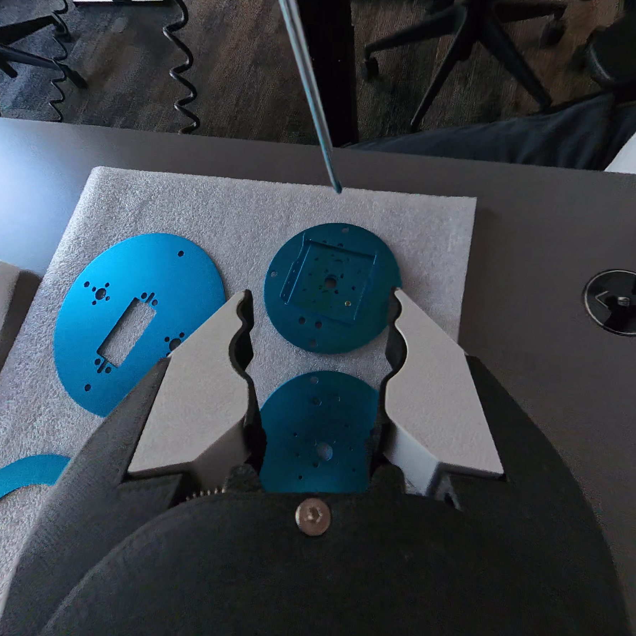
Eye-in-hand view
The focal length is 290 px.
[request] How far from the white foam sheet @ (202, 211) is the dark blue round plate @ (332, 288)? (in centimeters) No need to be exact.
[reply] 11 centimeters
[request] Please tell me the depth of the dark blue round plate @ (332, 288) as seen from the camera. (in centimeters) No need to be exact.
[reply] 17 centimeters
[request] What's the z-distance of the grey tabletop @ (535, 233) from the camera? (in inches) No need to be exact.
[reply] 6 inches
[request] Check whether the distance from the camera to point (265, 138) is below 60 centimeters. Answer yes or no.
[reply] no
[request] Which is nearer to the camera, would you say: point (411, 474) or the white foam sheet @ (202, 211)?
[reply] point (411, 474)
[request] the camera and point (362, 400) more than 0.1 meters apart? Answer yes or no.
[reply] yes
